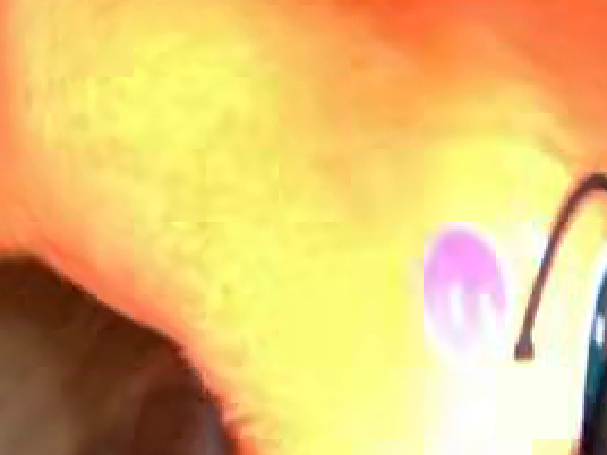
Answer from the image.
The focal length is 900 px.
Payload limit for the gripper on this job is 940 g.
Input: Could you estimate how far pixel 458,270 is from the camera in centimeters? No need to be exact.
Output: roughly 8 cm
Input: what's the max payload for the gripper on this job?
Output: The gripper's payload limit is 940 g.
Input: Measure pixel 474,381 to the point at pixel 309,236, straight line. (Unit: centimeters) No need to be exact.
Output: roughly 2 cm
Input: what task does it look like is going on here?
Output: The view is too close and blurry to tell, though the camera seems to be right up against a soft yellow-orange object.
Input: depth from camera for the point at pixel 309,236
(Unit: centimeters) No need to be exact.
Output: roughly 8 cm
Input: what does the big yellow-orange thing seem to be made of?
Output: Possibly soft, fuzzy fabric
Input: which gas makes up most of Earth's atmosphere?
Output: Nitrogen makes up most of Earth's atmosphere, at about 78 percent.
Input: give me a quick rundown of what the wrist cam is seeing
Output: It's a blurry, overexposed close-up dominated by a yellow-orange surface that looks soft. There's a pink oval patch and a thin dark curved line toward the right, with a dark glossy edge at the far right. A dark brown area fills the lower left corner.
